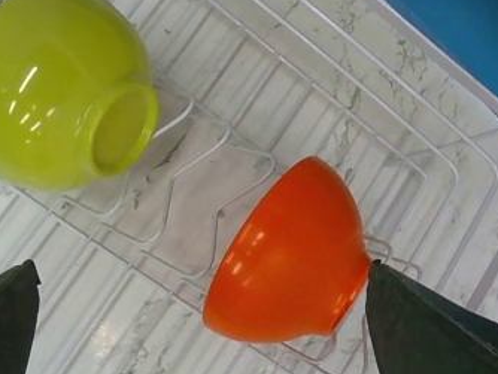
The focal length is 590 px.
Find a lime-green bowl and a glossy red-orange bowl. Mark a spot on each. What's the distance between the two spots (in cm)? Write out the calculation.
Lime-green bowl: at (55, 109), depth ≈ 26.2 cm
Glossy red-orange bowl: at (291, 276), depth ≈ 28.2 cm
Gap across the image ≈ 13.3 cm
Depth gap = 28.2 - 26.2 = 2.0 cm
Distance = sqrt(gap across the image^2 + depth gap^2) = sqrt(13.3^2 + 2.0^2) = 13.4 cm
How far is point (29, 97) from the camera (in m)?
0.259
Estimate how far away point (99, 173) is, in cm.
28.8
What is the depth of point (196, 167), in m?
0.396
